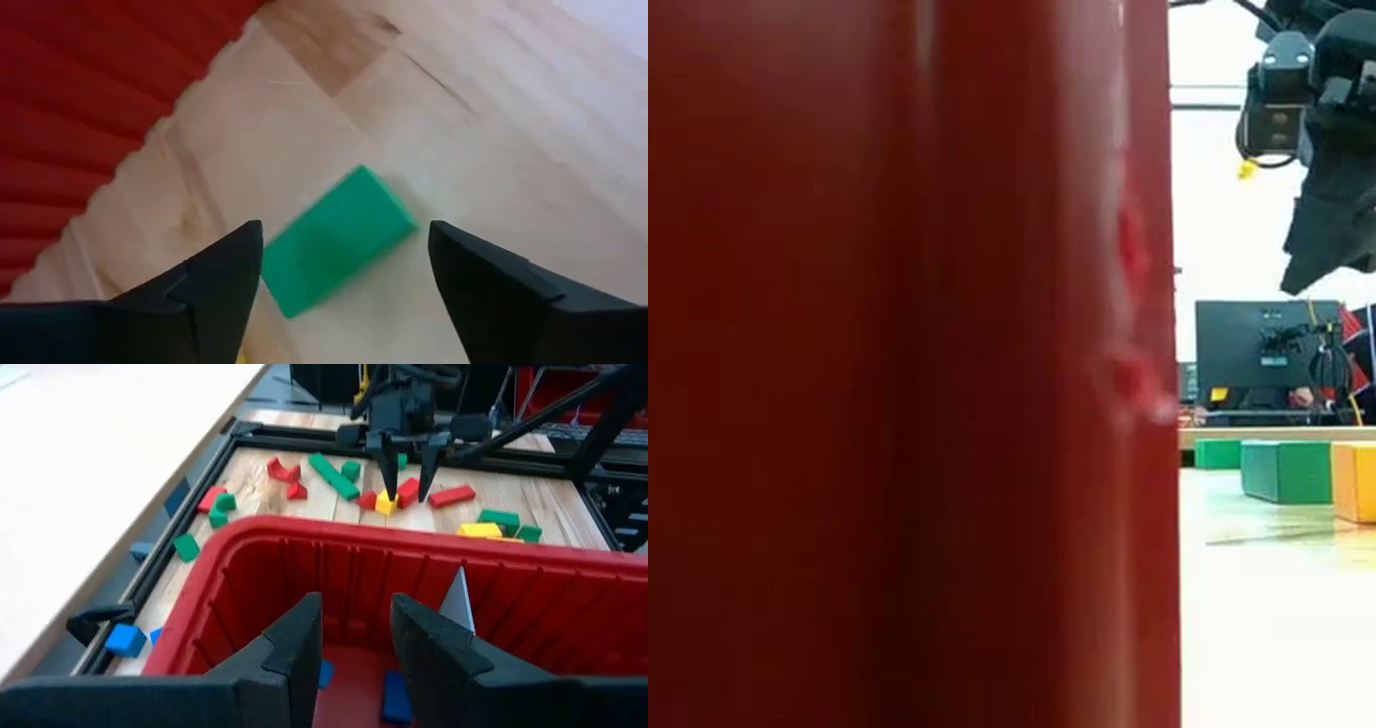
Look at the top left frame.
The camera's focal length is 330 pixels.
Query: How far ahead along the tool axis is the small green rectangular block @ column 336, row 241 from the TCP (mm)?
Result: 15 mm
